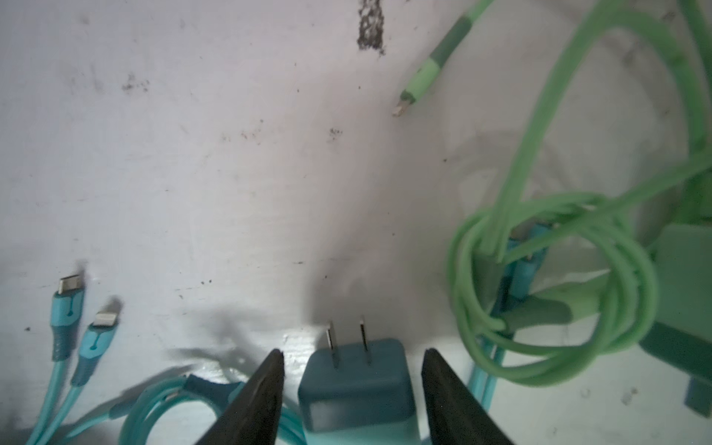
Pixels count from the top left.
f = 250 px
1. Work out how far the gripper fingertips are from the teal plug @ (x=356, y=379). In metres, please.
Estimated at 0.006 m.
